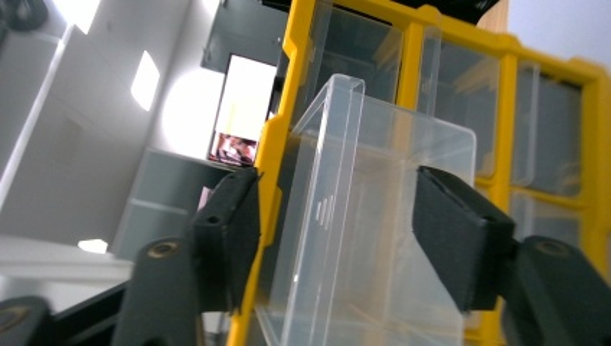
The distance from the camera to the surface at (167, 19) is 364.9 cm.
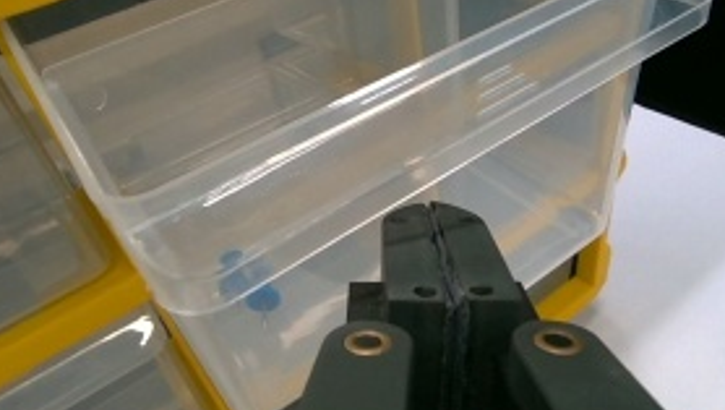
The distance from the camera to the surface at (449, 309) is 8.2 cm.
